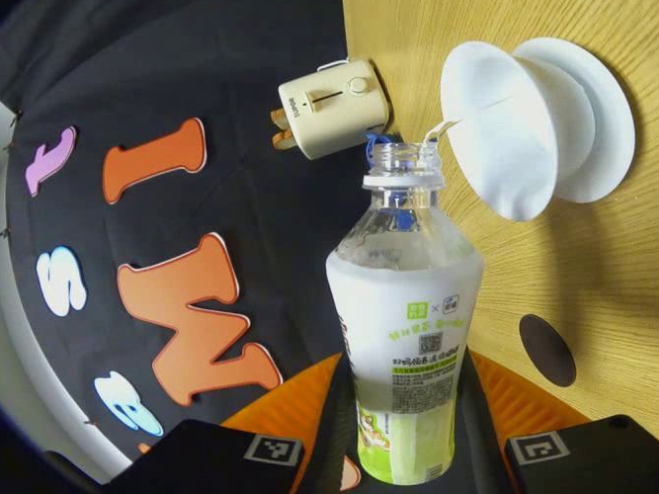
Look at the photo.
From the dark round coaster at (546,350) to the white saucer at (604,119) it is 25.9 centimetres.
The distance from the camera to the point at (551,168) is 8.5 centimetres.
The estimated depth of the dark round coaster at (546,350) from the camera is 23.9 centimetres.
